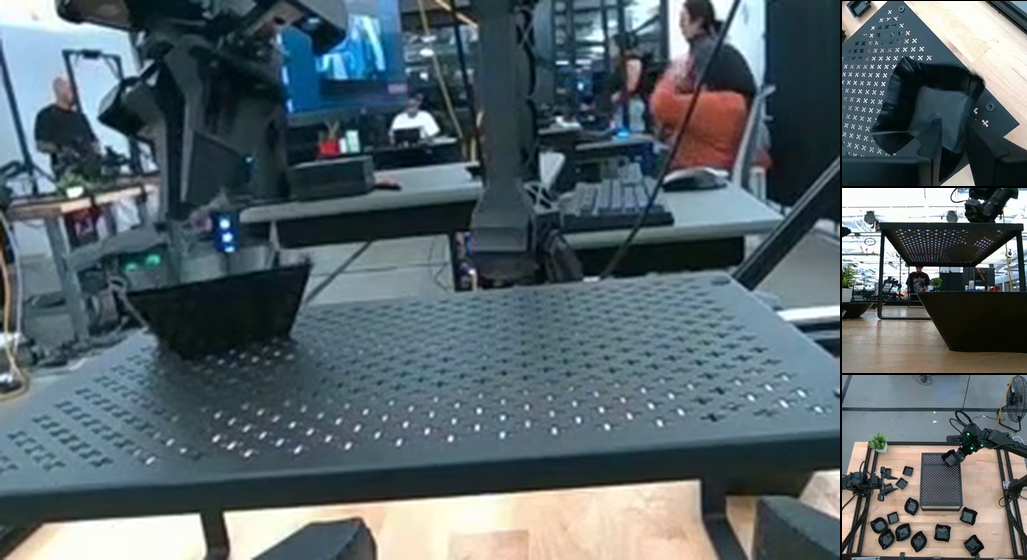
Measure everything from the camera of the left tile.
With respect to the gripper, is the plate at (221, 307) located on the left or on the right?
left
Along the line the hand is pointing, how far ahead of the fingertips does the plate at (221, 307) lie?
approximately 26.4cm
